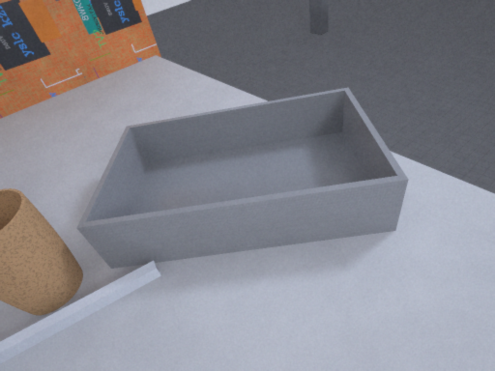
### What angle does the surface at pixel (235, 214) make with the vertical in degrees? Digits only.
0

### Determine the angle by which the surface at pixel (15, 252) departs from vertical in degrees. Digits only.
1

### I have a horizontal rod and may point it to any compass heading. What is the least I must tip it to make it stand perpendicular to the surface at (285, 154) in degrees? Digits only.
90

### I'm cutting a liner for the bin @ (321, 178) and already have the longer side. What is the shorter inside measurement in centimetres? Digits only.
14.6

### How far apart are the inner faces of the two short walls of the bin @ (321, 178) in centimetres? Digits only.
24.9

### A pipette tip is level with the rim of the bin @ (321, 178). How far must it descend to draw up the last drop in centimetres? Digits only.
5.5

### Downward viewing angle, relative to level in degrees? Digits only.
42

